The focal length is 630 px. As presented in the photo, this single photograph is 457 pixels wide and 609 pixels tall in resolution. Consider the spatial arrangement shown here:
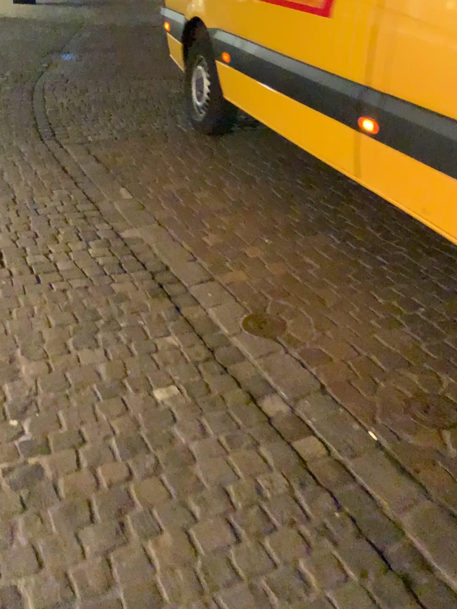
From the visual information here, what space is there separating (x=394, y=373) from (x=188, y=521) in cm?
99

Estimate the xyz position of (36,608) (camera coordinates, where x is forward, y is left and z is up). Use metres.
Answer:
(1.39, 0.42, -0.67)

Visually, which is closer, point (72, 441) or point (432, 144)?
point (72, 441)

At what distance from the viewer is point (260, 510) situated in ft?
5.56

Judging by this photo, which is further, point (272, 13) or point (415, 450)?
point (272, 13)

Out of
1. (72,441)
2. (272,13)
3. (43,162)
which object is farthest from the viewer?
(43,162)

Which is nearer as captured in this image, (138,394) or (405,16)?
(138,394)

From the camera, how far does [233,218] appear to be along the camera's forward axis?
352 centimetres

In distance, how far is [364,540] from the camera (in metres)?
1.64

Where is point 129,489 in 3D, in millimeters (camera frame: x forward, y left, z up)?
(1722, 271, -504)

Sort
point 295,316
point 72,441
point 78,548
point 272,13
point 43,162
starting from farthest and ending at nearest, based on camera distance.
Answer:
point 43,162 → point 272,13 → point 295,316 → point 72,441 → point 78,548

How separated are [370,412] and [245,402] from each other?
0.41m

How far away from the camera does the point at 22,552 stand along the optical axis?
4.97ft

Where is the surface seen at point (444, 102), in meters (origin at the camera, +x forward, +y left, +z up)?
(2.37, -0.80, 0.74)

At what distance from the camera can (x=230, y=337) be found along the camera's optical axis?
245 centimetres

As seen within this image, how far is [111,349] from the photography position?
2314 millimetres

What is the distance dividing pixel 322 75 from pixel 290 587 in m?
2.46

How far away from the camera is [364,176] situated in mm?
3002

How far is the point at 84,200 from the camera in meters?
3.65

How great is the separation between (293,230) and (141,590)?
2274 millimetres

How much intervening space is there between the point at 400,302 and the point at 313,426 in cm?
92

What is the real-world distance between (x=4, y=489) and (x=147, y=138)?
11.8 feet

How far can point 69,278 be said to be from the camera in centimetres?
279
